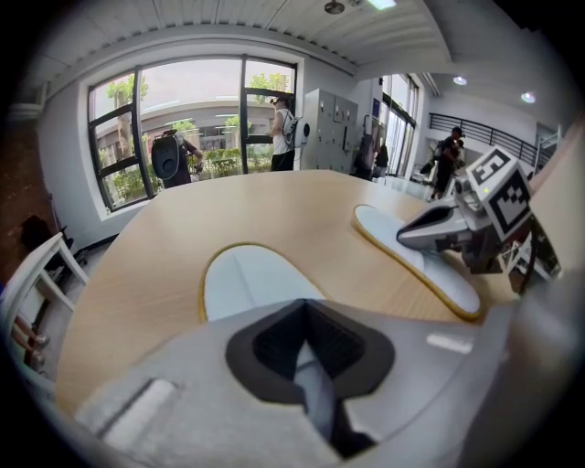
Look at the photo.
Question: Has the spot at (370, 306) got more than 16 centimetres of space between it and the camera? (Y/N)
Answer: N

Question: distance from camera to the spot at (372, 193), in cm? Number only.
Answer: 43.9

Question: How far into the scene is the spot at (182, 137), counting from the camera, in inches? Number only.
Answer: 42.0

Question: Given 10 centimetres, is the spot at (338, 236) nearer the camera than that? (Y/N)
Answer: N

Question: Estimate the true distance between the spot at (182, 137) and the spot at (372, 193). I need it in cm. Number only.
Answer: 187.7

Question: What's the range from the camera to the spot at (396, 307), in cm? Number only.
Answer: 10.0

